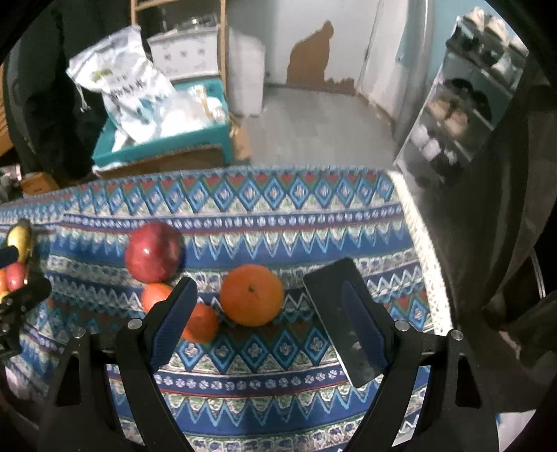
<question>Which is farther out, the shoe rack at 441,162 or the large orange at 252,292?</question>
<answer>the shoe rack</answer>
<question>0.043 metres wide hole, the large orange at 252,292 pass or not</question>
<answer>no</answer>
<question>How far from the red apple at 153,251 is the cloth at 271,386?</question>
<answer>0.195 metres</answer>
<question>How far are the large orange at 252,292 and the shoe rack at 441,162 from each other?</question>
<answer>0.898 metres</answer>
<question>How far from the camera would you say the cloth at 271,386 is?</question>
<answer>0.187 metres</answer>
